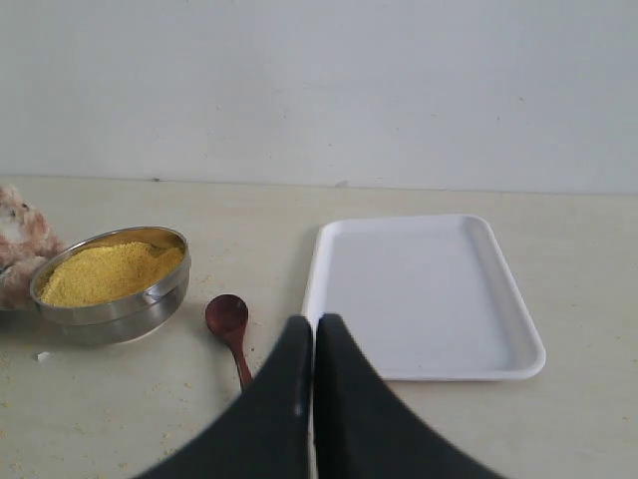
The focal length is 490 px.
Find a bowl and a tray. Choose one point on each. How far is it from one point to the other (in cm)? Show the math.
Bowl: pixel (123, 319), depth ~ 41.8 cm
Tray: pixel (422, 288), depth ~ 48.3 cm
Offset across the image ~ 26.8 cm
Depth offset = 48.3 - 41.8 = 6.5 cm
Straight-line distance = sqrt(offset across the image**2 + depth offset**2) = sqrt(26.8**2 + 6.5**2) = 27.6 cm
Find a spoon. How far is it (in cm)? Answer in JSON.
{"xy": [226, 311], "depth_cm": 46.4}
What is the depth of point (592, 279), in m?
0.471
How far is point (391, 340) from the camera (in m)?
0.422
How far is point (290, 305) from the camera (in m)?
0.481
